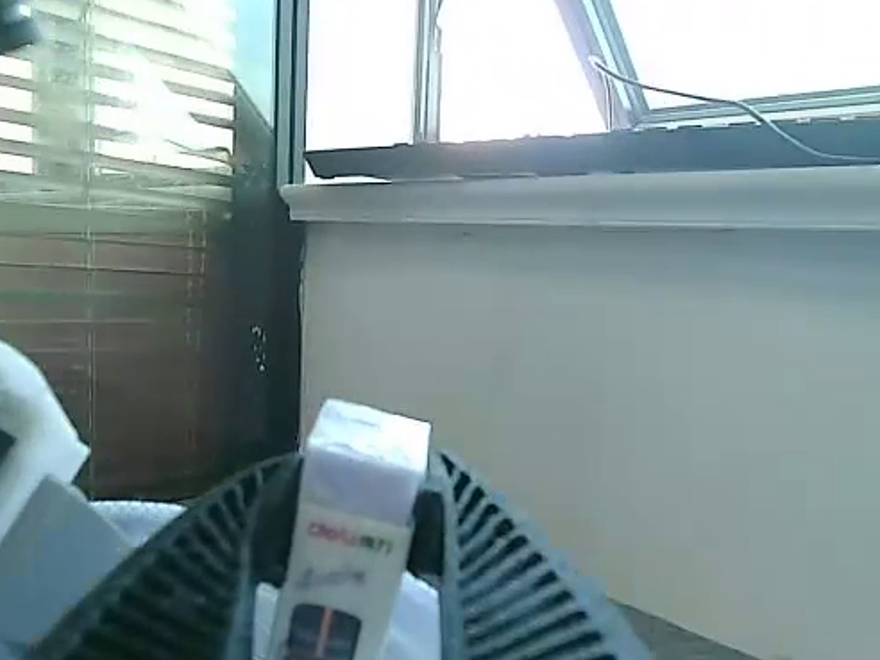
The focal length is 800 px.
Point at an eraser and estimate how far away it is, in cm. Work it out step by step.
Pixel: (344, 569)
Opposite edges: (289, 550), (403, 574)
Span in pixels = sqrt((403 - 289)^2 + (574 - 550)^2) = 116 px
Physical span: about 1.8 cm
Distance = focal length * physical span / span in pixels = 800 * 1.8 / 116 = 12.4 cm
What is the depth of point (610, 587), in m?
0.53
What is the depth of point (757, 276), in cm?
44.2
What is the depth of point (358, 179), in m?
0.65
